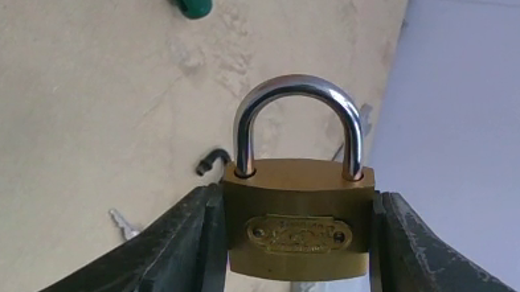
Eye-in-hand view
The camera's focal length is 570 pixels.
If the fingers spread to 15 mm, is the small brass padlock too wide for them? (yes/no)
yes
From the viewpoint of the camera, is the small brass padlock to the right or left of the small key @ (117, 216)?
right
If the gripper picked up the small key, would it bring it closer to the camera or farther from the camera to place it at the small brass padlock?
closer
